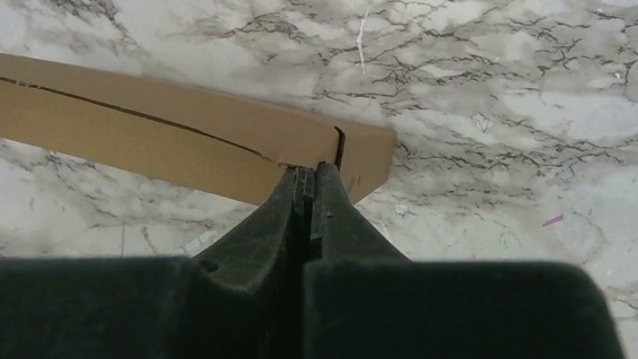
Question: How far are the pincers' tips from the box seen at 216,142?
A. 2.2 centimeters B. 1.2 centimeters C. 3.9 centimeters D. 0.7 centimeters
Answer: C. 3.9 centimeters

